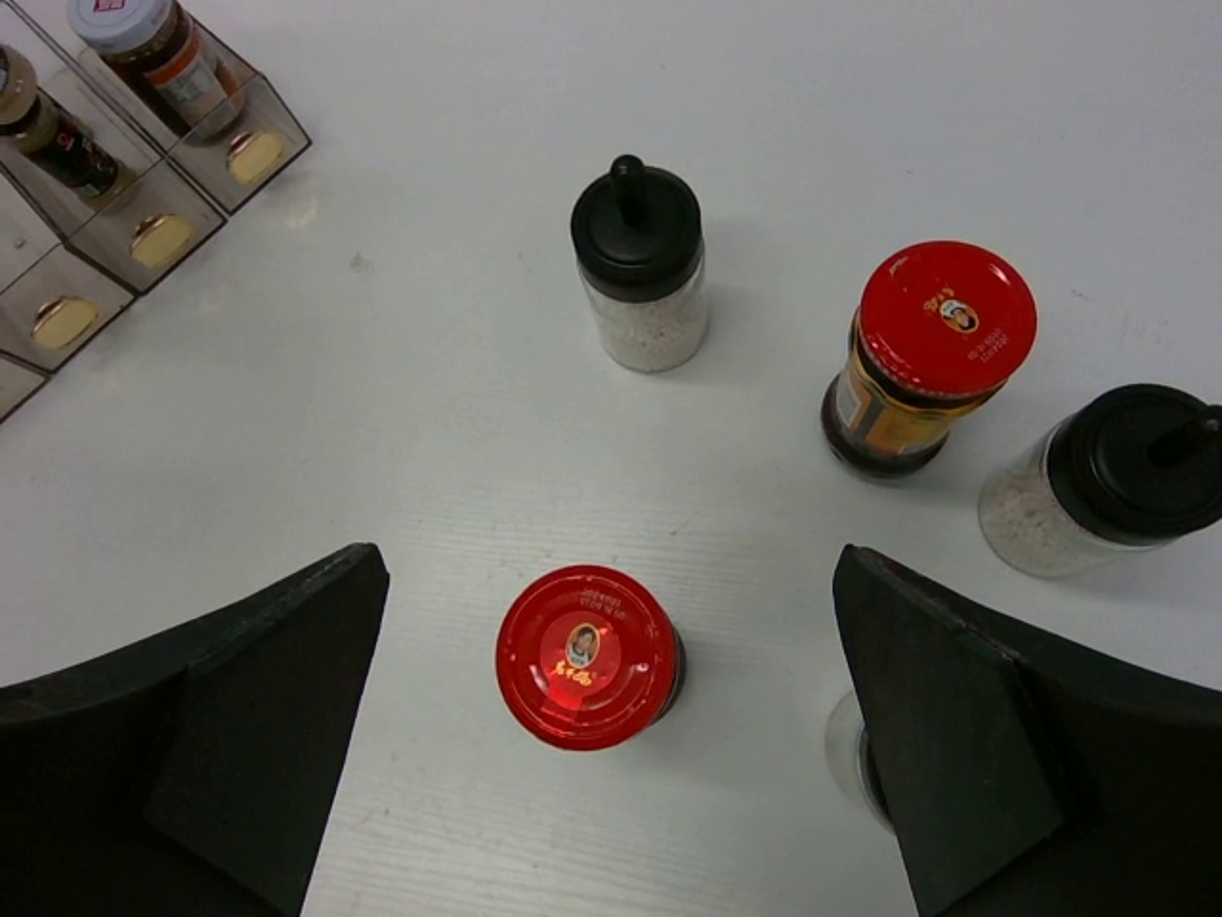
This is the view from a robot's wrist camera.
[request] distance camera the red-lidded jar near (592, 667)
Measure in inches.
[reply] That's 10.5 inches.
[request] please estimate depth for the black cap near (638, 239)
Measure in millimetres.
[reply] I'd say 342 millimetres.
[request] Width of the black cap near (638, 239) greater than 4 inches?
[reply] no
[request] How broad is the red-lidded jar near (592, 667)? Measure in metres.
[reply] Roughly 0.064 metres.
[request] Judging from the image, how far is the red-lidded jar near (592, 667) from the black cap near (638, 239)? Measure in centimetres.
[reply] approx 19.0 centimetres
